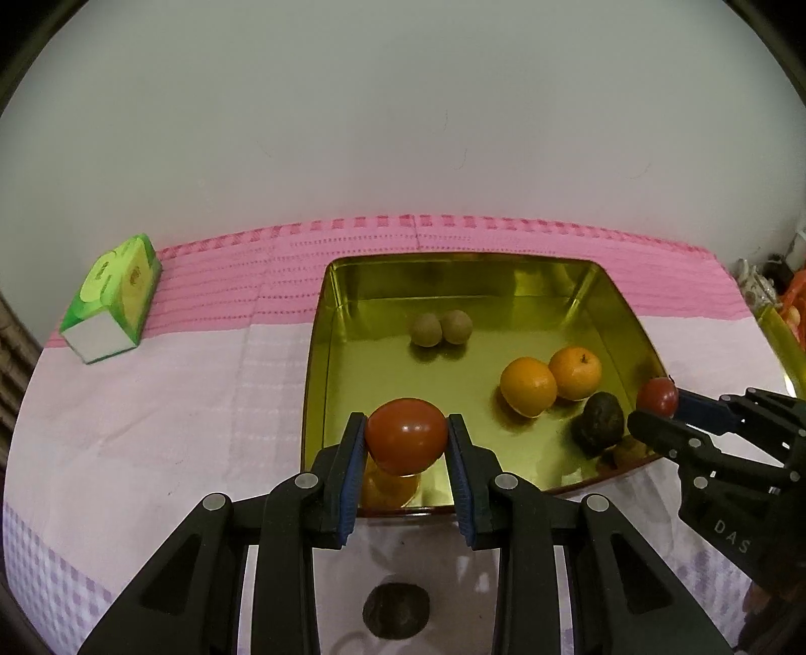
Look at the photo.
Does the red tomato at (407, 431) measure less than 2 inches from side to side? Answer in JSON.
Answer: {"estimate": true}
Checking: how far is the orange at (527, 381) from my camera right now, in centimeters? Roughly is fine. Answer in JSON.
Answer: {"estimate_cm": 18}
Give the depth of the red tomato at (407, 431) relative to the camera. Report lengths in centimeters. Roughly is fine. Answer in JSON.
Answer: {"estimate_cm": 10}
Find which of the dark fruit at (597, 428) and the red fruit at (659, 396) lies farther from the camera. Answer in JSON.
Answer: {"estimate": "dark fruit"}
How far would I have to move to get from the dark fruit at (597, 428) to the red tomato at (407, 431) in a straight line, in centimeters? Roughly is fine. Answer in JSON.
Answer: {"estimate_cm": 14}
